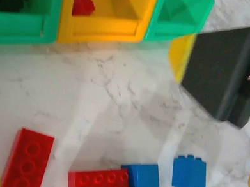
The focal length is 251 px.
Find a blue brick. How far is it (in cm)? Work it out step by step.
Pixel: (141, 182)
Edge pixels: (129, 185), (159, 182)
Span in the image = √((159 − 129)² + (185 − 182)²) = 30 px
True span ≈ 3.5 cm
Depth = focal length × true span / span in the image = 251 × 3.5 / 30 = 29.3 cm
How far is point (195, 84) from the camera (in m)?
0.161
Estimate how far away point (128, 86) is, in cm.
33.8
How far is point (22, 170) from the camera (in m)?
0.218
